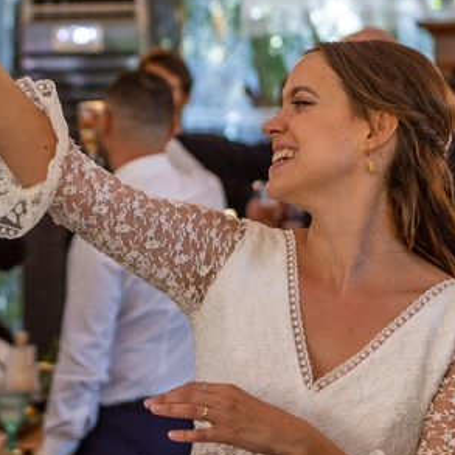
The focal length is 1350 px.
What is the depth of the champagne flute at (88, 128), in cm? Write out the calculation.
Edges: (100, 99), (100, 164)
Real size ≈ 22.2 cm
Apparent size = 164 - 99 = 65 px
Distance = focal length * real size / apparent size = 1350 * 22.2 / 65 = 461.1 cm
